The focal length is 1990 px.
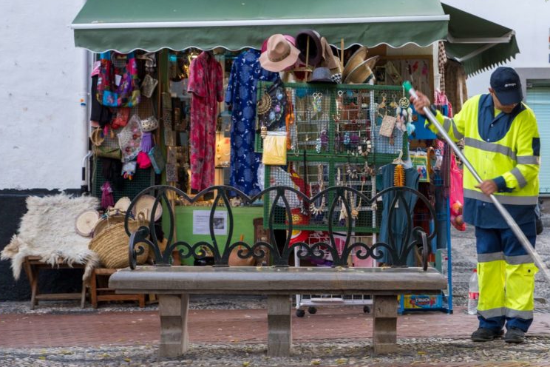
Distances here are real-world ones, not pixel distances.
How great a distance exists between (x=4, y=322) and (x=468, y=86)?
76.2 ft

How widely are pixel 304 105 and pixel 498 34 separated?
647 centimetres

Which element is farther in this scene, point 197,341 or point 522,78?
point 522,78

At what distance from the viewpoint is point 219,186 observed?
47.4 feet

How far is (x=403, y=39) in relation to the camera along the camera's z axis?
693 inches

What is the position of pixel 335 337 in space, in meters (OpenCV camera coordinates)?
(0.46, 1.18, 15.26)

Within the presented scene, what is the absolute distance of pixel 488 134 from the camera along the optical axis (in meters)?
14.9

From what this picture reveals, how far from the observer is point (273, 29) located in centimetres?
1795

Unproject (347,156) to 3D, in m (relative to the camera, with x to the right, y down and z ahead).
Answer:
(0.65, -0.24, 17.85)

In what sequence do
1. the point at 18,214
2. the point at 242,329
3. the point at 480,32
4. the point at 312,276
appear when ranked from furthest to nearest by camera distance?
the point at 480,32, the point at 18,214, the point at 242,329, the point at 312,276

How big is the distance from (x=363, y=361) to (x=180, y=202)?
276 inches

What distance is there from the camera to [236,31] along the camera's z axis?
1788 centimetres

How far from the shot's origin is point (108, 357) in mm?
13789

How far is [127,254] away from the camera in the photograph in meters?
18.8

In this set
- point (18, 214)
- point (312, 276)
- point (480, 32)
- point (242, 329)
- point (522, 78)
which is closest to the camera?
point (312, 276)

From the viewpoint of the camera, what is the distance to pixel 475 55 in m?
24.7

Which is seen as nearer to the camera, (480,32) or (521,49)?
(480,32)

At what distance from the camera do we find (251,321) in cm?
1732

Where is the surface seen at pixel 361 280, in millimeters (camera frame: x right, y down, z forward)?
(583, 658, 13447)

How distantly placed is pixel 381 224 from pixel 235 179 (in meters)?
2.68

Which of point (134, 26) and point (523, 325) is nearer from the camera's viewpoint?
point (523, 325)

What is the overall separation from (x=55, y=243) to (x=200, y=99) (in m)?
2.18

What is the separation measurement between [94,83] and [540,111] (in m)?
22.5
